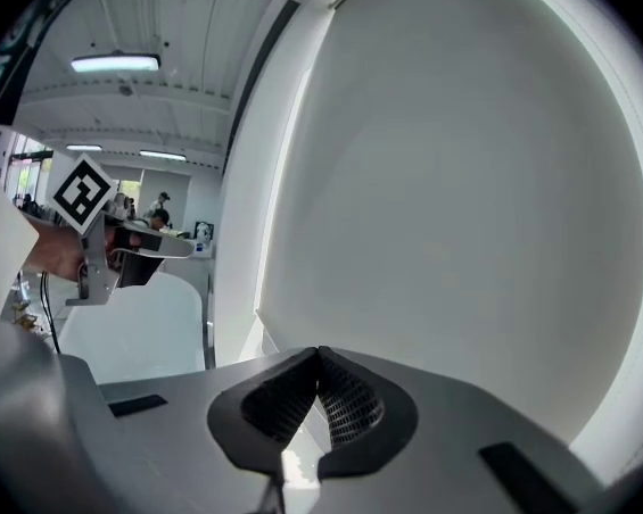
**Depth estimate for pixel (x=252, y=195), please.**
About 0.60 m.

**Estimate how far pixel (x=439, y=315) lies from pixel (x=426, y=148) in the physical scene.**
About 0.20 m, straight-line.

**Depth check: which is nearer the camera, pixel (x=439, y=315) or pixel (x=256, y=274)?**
Pixel (x=439, y=315) sits closer.

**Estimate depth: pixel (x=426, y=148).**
Somewhere near 0.18 m.

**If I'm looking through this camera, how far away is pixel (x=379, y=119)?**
It's roughly 0.25 m from the lens.

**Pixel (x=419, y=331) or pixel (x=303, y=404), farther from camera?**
Pixel (x=419, y=331) is further.

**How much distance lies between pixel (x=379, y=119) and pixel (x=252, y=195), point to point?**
Close to 0.50 m.

